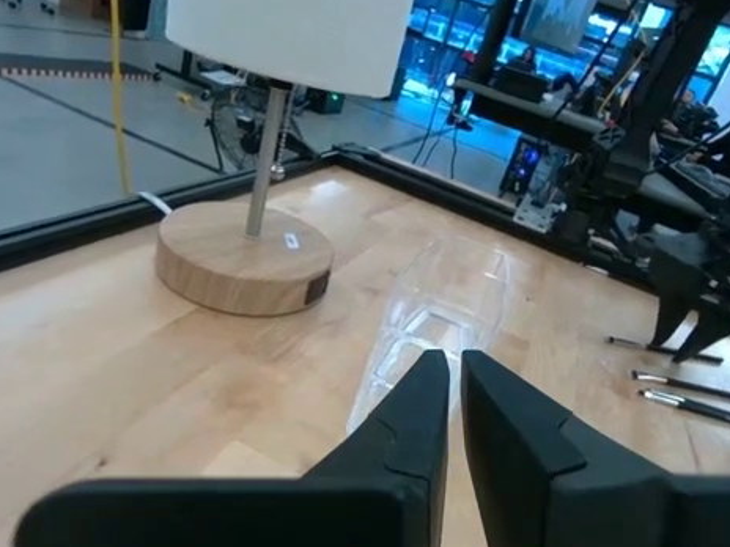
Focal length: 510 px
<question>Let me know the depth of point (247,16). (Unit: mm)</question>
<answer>291</answer>
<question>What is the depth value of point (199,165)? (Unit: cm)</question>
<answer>309.2</answer>
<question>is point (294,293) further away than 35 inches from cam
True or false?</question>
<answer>False</answer>
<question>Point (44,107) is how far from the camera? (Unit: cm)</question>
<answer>328.0</answer>
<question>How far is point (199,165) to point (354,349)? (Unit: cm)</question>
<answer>295.8</answer>
